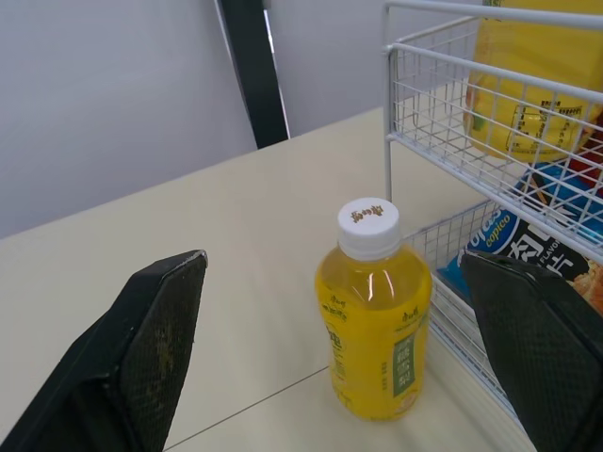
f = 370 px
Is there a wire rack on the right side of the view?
Yes, a white wire rack stands on the right.

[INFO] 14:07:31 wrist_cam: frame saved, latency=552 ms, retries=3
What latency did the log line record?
552 ms

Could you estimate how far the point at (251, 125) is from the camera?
In camera coordinates, the point at (251, 125) has a depth of 724 millimeters.

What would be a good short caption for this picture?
Robot gripper approaching a yellow drink bottle

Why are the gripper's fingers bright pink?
They aren't pink; they're black.

